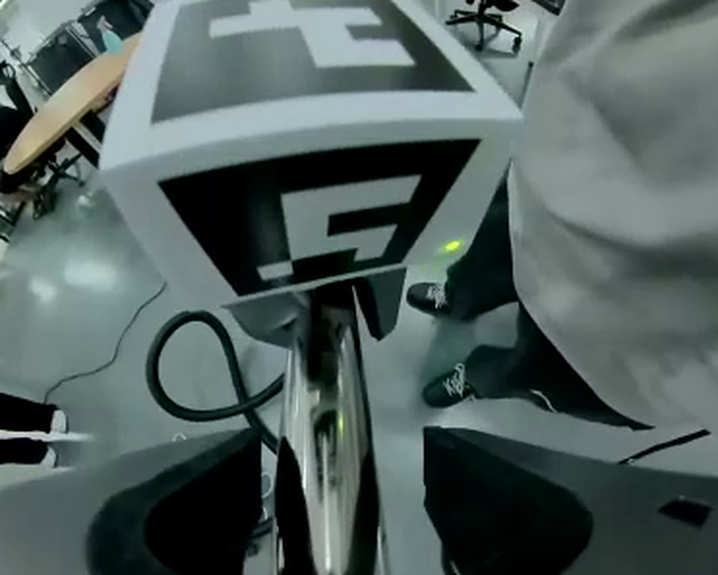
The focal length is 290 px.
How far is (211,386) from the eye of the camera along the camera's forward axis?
1.040m

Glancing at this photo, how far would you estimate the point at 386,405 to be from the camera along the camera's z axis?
0.960 m

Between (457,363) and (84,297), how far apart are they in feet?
6.559

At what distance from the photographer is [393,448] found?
35.51 inches

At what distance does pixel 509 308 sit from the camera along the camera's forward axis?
104.2 cm

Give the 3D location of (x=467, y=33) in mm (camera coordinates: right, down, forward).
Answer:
(929, -2099, 1927)

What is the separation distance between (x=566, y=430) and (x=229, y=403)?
1.213 metres

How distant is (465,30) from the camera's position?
6.420ft

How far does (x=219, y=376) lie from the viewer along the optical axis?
1.052m

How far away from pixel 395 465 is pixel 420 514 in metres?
0.183

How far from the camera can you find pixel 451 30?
6.484 ft

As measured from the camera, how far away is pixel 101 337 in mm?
1197

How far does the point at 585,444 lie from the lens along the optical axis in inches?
31.98

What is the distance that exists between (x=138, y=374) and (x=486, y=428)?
143.6cm

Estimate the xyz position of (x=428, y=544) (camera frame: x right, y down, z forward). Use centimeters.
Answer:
(23.7, 82.9, 75.9)

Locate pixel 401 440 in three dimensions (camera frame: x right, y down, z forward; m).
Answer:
(0.146, 0.508, 0.909)
